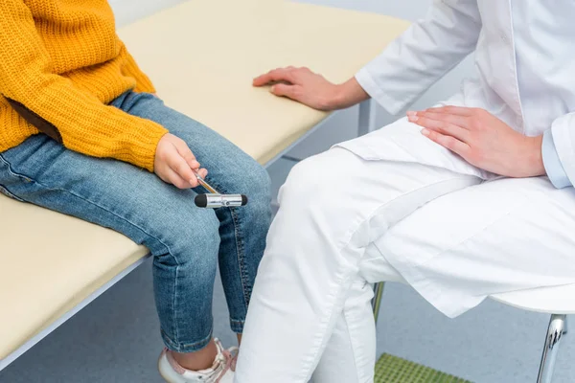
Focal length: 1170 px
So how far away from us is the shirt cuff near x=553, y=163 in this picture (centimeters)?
180 centimetres, roughly.
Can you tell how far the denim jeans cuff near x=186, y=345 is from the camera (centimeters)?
Depth: 199 centimetres.
